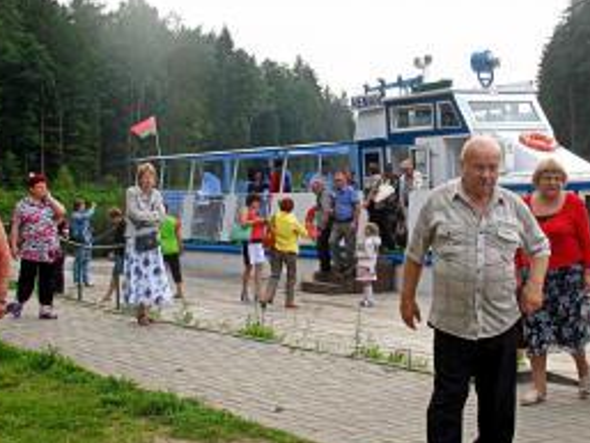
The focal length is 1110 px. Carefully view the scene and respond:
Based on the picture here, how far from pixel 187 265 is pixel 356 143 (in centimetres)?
623

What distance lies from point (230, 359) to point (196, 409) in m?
2.32

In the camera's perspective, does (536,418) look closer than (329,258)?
Yes

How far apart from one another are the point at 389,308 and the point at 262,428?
10405mm

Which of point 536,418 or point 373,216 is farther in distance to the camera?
point 373,216

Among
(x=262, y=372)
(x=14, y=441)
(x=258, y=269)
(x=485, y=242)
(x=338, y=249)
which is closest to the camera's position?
(x=485, y=242)

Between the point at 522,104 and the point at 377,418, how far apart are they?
15.5 m

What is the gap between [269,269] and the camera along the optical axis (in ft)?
57.5

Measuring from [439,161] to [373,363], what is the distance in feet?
39.1

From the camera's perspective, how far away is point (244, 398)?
7.92 meters

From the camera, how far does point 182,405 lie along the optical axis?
295 inches

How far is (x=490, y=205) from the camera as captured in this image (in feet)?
17.6

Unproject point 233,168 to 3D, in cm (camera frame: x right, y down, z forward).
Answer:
(-142, -122, 2579)

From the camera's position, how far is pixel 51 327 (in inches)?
480

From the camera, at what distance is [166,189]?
2788 centimetres

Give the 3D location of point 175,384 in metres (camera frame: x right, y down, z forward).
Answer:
(-0.89, 1.23, 8.49)

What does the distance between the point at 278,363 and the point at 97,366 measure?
1506 millimetres

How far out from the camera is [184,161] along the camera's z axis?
27.5m

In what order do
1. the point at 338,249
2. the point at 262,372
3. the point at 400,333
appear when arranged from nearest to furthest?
the point at 262,372
the point at 400,333
the point at 338,249

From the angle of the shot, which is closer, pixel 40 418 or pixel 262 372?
pixel 40 418

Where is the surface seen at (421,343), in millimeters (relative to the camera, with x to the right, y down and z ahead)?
(1422, 1367, 12493)

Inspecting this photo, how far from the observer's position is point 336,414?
7.31 meters

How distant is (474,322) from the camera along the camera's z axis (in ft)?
17.1
